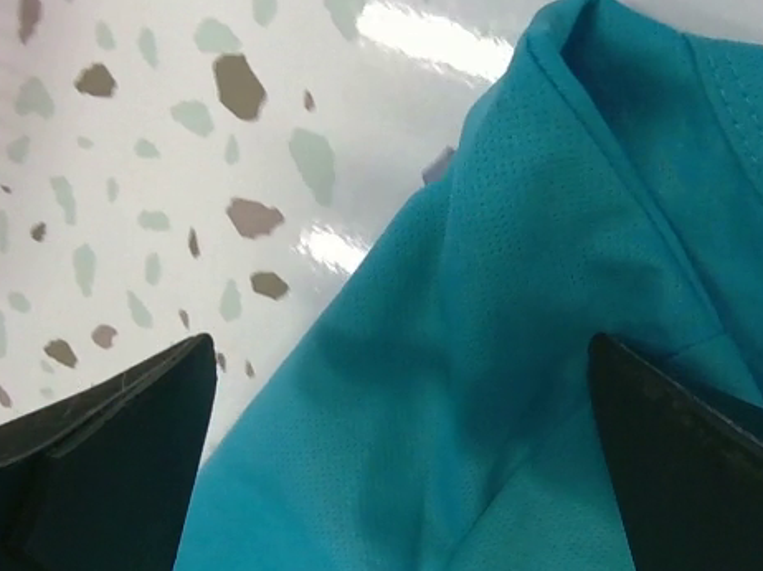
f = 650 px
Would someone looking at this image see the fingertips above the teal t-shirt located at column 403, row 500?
Yes.
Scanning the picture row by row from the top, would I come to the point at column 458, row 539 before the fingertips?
No.
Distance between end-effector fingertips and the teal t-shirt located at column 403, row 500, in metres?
Distance is 0.044 m.
